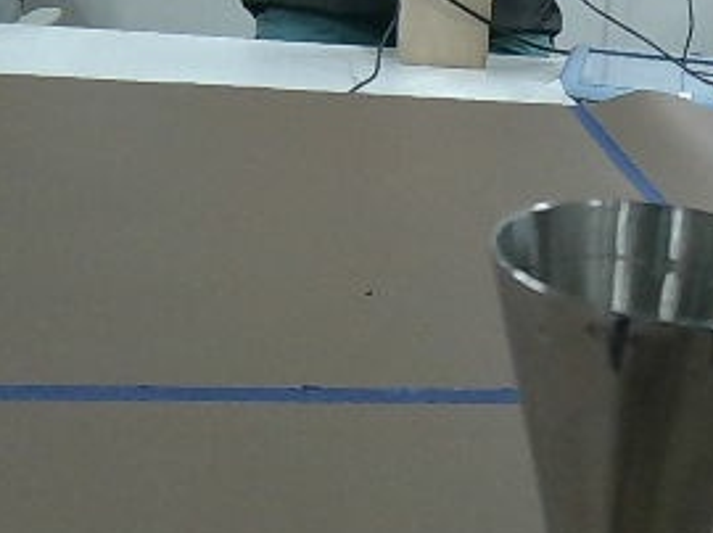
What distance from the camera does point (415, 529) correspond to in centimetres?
31.2

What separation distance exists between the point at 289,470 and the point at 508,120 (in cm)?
41.9

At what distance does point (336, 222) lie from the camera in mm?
532

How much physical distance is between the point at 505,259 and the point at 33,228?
373 mm

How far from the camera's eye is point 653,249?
182mm

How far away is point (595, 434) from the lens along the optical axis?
152 mm

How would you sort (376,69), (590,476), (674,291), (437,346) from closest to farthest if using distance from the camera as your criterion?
(590,476)
(674,291)
(437,346)
(376,69)

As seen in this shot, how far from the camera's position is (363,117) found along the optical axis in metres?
0.703

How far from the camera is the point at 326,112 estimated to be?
70.5 centimetres

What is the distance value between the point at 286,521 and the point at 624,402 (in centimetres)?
18.1

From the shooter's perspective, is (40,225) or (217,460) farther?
(40,225)

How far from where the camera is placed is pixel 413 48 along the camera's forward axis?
1.350m

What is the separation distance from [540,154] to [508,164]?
0.028 m

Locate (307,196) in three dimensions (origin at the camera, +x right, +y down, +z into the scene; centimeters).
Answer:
(-2.1, -3.1, 56.1)

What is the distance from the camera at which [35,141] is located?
62.3cm

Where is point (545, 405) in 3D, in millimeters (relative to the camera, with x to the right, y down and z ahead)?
(24, 18, 157)

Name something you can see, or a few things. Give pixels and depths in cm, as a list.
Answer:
- steel jigger [656,470]: 15.2 cm

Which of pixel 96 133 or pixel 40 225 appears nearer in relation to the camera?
pixel 40 225
